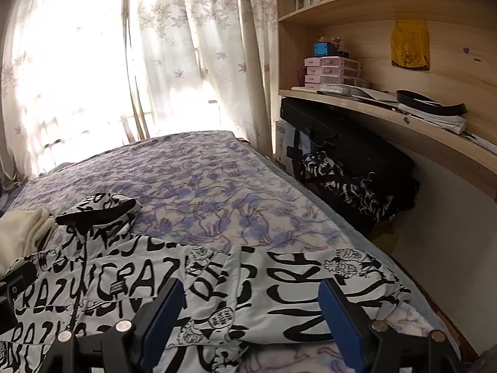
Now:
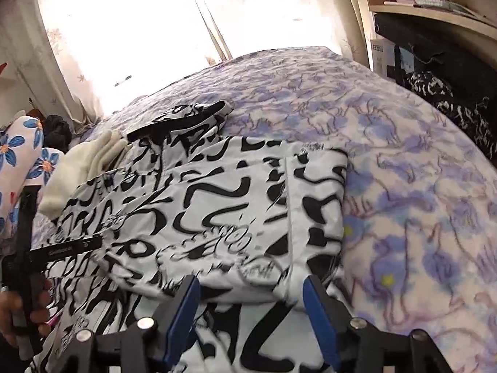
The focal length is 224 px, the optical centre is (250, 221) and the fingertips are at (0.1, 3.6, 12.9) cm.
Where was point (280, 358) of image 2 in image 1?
out of view
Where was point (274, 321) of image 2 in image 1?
[173, 369]
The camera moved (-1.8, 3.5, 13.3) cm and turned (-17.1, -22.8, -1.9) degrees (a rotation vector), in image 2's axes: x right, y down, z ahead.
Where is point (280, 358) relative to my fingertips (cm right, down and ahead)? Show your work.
Match in image 1: out of view, so can't triangulate
Estimated depth ≈ 15.2 cm
Right of the camera ≈ 2.3 cm
Down from the camera ≈ 10.8 cm
Offset = (right, down, depth) − fingertips = (2.3, 10.8, 15.2) − (0.1, 3.6, 12.9) = (2.2, 7.2, 2.3) cm
Between the fingers? no
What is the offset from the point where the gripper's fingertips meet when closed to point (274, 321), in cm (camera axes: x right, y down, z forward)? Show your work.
Match in image 1: (173, 369)
Lens distortion: too large to triangulate
Estimated depth ≈ 17.7 cm
Right of the camera ≈ 2.0 cm
Down from the camera ≈ 8.5 cm
Offset = (right, down, depth) − fingertips = (2.0, 8.5, 17.7) − (0.1, 3.6, 12.9) = (1.9, 4.9, 4.8) cm
Between the fingers? no
